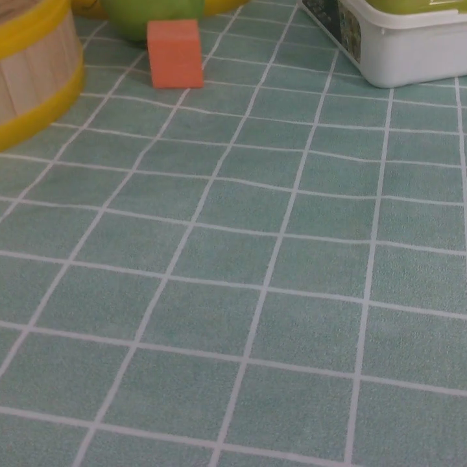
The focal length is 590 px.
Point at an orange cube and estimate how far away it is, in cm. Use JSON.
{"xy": [174, 44], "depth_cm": 40.2}
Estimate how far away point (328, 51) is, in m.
0.480
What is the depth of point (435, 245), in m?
0.310
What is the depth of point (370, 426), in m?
0.229
